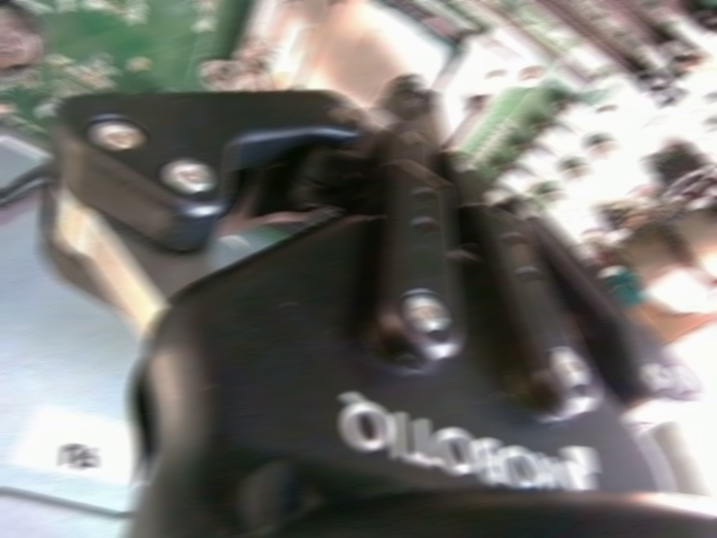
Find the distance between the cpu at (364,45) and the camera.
0.140 m
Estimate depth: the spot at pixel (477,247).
0.092 m
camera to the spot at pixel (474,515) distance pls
0.047 m
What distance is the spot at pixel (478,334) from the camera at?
0.075 m
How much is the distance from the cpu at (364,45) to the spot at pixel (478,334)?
0.106 m
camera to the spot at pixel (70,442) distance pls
0.123 m
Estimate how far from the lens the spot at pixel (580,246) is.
0.200 m
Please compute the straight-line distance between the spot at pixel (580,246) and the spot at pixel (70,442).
0.205 m
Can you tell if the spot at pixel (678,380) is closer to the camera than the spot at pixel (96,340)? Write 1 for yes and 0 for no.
1
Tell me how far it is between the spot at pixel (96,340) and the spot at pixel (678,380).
0.159 m
